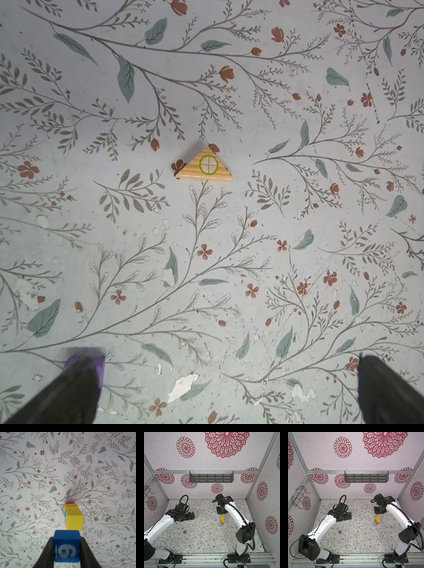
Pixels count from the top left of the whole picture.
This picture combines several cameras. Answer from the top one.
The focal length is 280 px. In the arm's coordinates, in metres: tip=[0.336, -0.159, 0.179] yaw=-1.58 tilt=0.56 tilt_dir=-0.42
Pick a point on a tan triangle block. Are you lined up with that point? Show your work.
Tan triangle block: pixel (205, 166)
Spot straight below the gripper: (183, 280)
Error right in the picture ~ 0.018 m
Error up in the picture ~ 0.101 m
Picture right, in the arm's axes = (cos(yaw), sin(yaw)) = (cos(-1.58), sin(-1.58)) = (-0.009, -1.000)
Picture up, in the arm's axes = (-sin(yaw), cos(yaw)) = (1.000, -0.009)
Move = error right * picture right + error up * picture up = 0.018 * (-0.009, -1.000) + 0.101 * (1.000, -0.009) = (0.101, -0.019) m
Goal = tip + move = (0.336, -0.159) + (0.101, -0.019) = (0.437, -0.178) m
Length of the move = sqrt(0.101**2 + (-0.019)**2) = 0.103 m
Lined up (within 0.02 m)? 0.103 >= 0.02, so no
